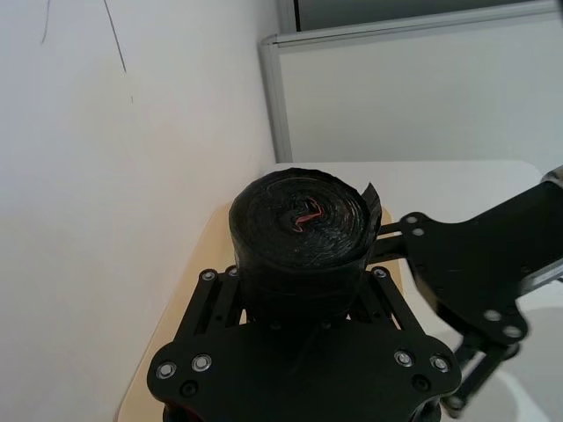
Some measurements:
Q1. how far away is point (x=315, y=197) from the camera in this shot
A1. Approximately 11.3 cm.

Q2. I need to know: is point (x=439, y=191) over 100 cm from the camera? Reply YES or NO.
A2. NO.

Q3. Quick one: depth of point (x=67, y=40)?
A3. Approximately 22.5 cm.

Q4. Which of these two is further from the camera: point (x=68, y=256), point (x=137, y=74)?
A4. Point (x=137, y=74).

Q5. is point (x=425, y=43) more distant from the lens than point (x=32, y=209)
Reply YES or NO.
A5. YES.

